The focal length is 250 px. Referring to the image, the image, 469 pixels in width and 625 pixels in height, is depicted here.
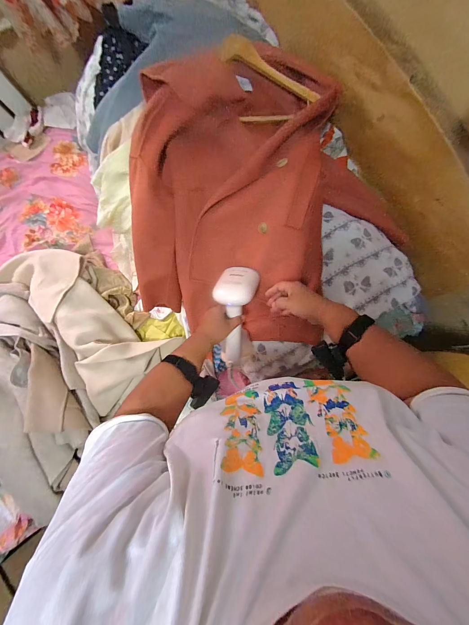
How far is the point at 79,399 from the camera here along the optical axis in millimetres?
821

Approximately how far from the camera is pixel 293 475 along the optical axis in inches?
9.54

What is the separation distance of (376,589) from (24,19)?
1614 mm

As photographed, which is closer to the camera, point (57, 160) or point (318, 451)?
point (318, 451)

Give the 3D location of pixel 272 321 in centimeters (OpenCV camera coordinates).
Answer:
(9.9, 2.3, 66.1)

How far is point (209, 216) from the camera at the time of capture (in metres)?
0.619

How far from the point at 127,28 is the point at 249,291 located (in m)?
0.668

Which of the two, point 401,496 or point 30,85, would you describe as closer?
point 401,496

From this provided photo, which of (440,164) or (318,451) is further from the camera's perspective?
(440,164)

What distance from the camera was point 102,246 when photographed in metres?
0.966

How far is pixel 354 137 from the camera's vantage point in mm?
678

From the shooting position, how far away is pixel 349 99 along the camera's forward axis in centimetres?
61.3

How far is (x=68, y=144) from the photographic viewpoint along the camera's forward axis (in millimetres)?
1050

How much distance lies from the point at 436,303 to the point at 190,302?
2.491 feet

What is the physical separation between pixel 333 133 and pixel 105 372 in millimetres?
972

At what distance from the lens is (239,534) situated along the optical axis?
0.196m

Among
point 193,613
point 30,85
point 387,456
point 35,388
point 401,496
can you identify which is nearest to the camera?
point 193,613

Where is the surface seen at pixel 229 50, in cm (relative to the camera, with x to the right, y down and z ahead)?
(-1.1, -60.6, 58.6)

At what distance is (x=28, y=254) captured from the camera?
35.72 inches

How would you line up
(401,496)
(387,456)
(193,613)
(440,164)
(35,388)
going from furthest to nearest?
(35,388) → (440,164) → (387,456) → (401,496) → (193,613)

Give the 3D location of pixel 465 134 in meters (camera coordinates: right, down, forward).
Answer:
(0.451, -0.347, 0.494)

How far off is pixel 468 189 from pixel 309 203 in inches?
12.88

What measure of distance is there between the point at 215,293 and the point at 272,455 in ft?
1.220
